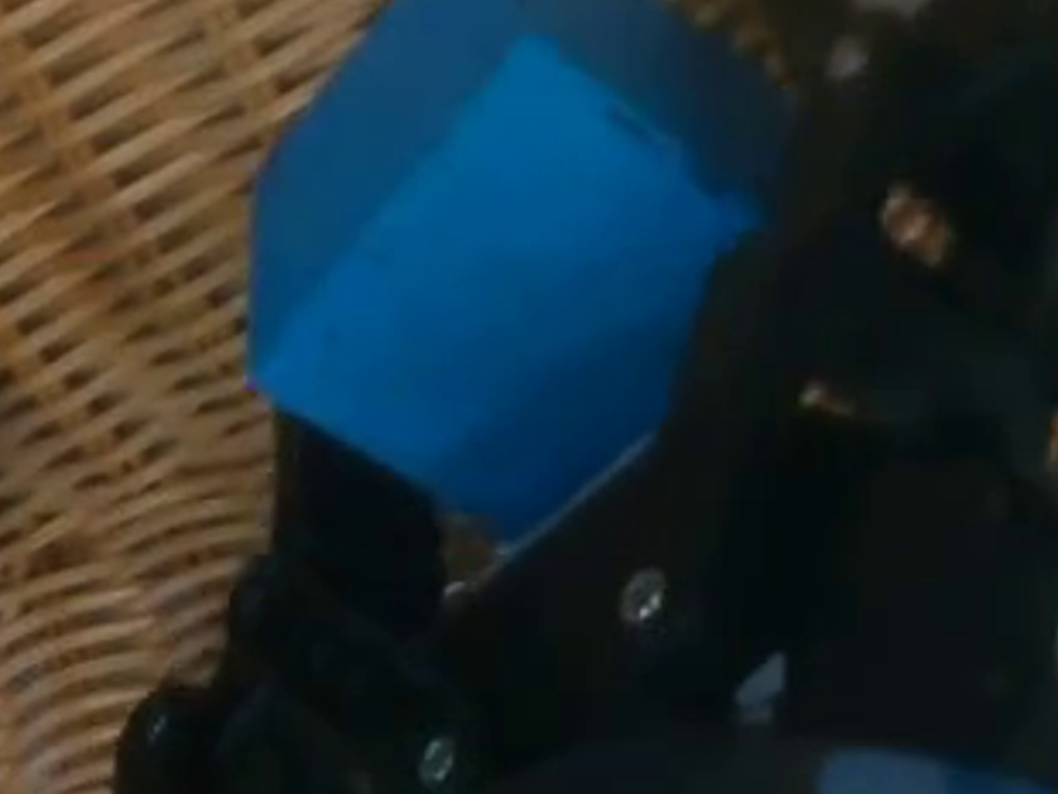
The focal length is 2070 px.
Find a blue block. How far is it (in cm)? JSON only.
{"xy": [501, 210], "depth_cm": 21.4}
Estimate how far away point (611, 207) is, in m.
0.212
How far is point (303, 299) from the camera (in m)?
0.223
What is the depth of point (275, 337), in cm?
22.7
